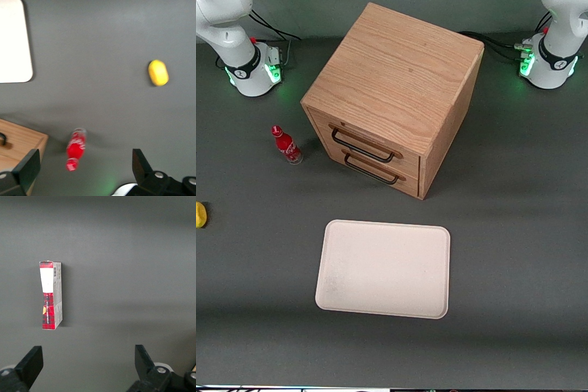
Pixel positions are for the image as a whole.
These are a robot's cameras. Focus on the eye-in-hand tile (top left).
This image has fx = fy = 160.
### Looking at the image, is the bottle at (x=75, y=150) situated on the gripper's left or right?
I'd say left.

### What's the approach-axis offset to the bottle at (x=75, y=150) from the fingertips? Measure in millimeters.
302mm from the fingertips.

